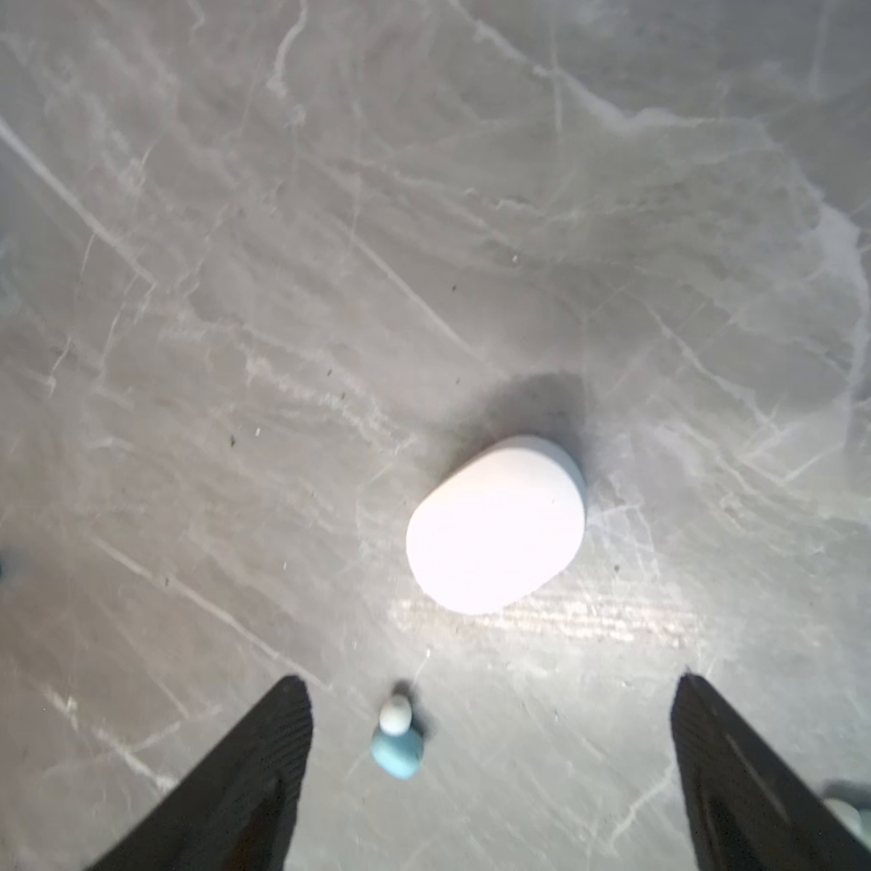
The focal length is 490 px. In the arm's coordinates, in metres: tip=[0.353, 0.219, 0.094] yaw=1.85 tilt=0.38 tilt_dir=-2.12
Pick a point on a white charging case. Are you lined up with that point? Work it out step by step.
White charging case: pixel (496, 525)
Going straight down, the gripper lands at: (531, 566)
Offset right in the image ≈ -0.010 m
Offset up in the image ≈ 0.011 m
Image right, in the arm's axes = (cos(yaw), sin(yaw)) = (cos(1.85), sin(1.85)) = (-0.276, 0.961)
Image up, in the arm's axes = (-sin(yaw), cos(yaw)) = (-0.961, -0.276)
Move = offset right × image right + offset up × image up = -0.010 × (-0.276, 0.961) + 0.011 × (-0.961, -0.276) = (-0.008, -0.013) m
Goal = tip + move = (0.353, 0.219) + (-0.008, -0.013) = (0.345, 0.206) m
Length of the move = √((-0.008)² + (-0.013)²) = 0.015 m
Lined up (within 0.02 m)? 0.015 < 0.02, so yes
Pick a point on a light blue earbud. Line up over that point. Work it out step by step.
Light blue earbud: pixel (396, 742)
Going straight down, the gripper lands at: (531, 566)
Offset right in the image ≈ -0.052 m
Offset up in the image ≈ -0.081 m
Image right, in the arm's axes = (cos(yaw), sin(yaw)) = (cos(1.85), sin(1.85)) = (-0.276, 0.961)
Image up, in the arm's axes = (-sin(yaw), cos(yaw)) = (-0.961, -0.276)
Move = offset right × image right + offset up × image up = -0.052 × (-0.276, 0.961) + (-0.081) × (-0.961, -0.276) = (0.092, -0.028) m
Goal = tip + move = (0.353, 0.219) + (0.092, -0.028) = (0.445, 0.191) m
Length of the move = √(0.092² + (-0.028)²) = 0.096 m
Lined up already (within 0.02 m)? 0.096 ≥ 0.02, so no
